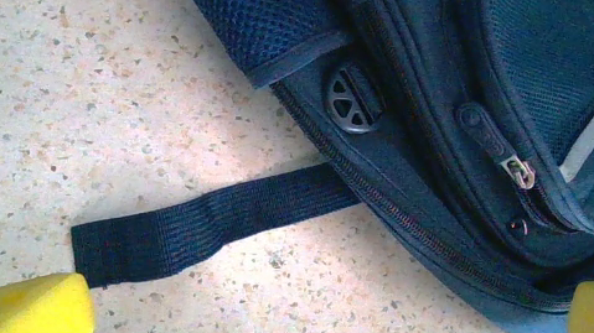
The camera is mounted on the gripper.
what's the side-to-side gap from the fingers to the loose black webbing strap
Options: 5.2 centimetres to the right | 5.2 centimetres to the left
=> 5.2 centimetres to the left
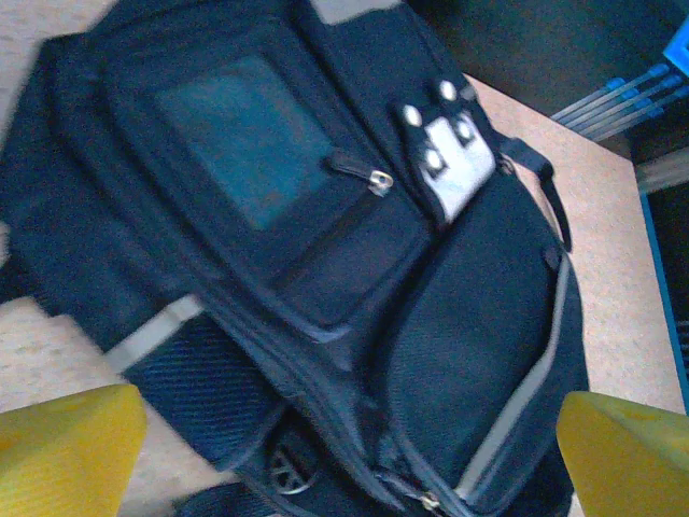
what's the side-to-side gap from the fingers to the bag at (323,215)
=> 1.5 centimetres to the left
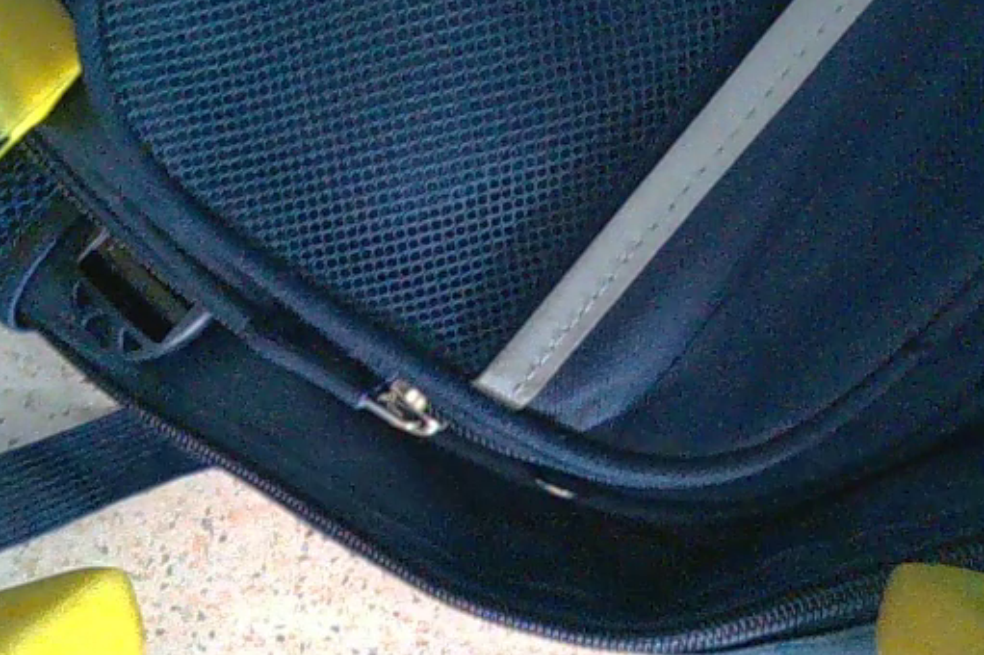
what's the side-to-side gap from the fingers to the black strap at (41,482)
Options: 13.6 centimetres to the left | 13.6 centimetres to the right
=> 13.6 centimetres to the left
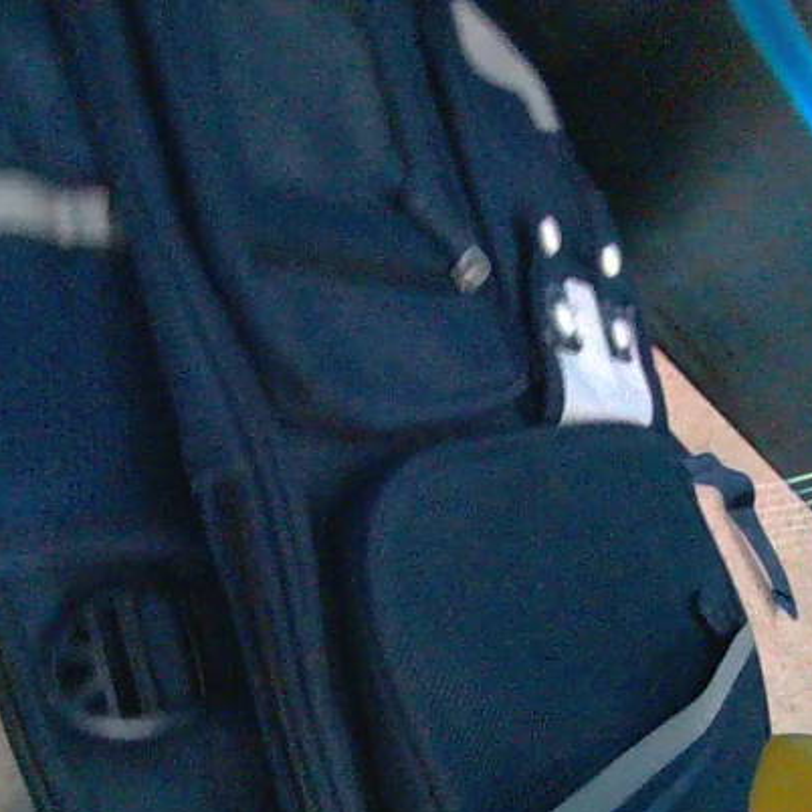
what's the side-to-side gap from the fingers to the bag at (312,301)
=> 1.5 centimetres to the left
